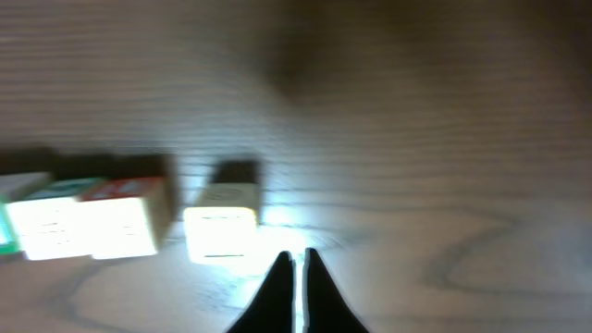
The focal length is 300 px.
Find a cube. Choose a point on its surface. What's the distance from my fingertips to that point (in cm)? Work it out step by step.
Where the fingertips would meet: pixel (292, 275), depth ~ 9.5 cm
Cube: pixel (126, 203), depth ~ 13.7 cm
Forward = object depth - fingertip depth = 13.7 - 9.5 = 4.2 cm
Right of the fingertips ~ -7.6 cm
Down from the fingertips ~ -1.7 cm
Total distance = sqrt(forward**2 + right**2 + down**2) = sqrt(4.2**2 + (-7.6)**2 + (-1.7)**2) = 8.8 cm
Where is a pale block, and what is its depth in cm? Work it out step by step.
Position in the image: (220, 220)
Edges: (222, 183), (222, 262)
Apparent size = 262 - 183 = 79 px
Physical size ~ 4.1 cm
Depth = focal length * physical size / apparent size = 300 * 4.1 / 79 = 15.6 cm
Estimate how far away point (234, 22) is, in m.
0.142
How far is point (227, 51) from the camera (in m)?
0.146
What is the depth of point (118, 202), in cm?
13.6
